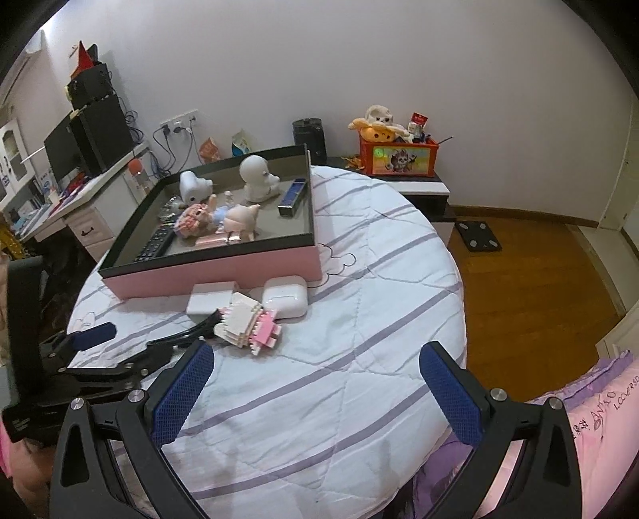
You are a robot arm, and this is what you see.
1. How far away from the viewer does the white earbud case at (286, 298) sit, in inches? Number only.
8.6
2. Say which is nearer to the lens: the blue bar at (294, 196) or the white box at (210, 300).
white box
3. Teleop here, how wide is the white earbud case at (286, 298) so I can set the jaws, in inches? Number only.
1.7
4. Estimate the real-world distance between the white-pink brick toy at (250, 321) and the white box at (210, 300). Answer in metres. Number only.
0.058
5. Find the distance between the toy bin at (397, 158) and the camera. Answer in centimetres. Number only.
89.8
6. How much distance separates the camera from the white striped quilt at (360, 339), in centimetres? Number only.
20.0
